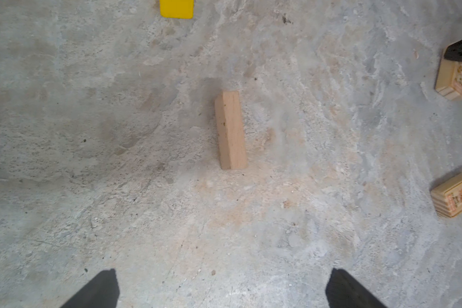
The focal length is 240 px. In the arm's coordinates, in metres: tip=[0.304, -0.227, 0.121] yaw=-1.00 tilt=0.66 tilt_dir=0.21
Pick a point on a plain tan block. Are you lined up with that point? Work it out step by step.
Plain tan block: pixel (230, 130)
Going straight down, the gripper lands at: (184, 228)
Gap right in the picture ~ 0.032 m
Gap up in the picture ~ 0.074 m
Picture right, in the arm's axes = (cos(yaw), sin(yaw)) = (cos(-1.00), sin(-1.00)) = (0.540, -0.841)
Picture up, in the arm's axes = (-sin(yaw), cos(yaw)) = (0.841, 0.540)
Move = gap right * picture right + gap up * picture up = 0.032 * (0.540, -0.841) + 0.074 * (0.841, 0.540) = (0.080, 0.013) m
New position = tip + move = (0.304, -0.227) + (0.080, 0.013) = (0.384, -0.214) m
Distance to move = sqrt(0.080**2 + 0.013**2) = 0.081 m
Lined up (within 0.02 m)? 0.081 >= 0.02, so no
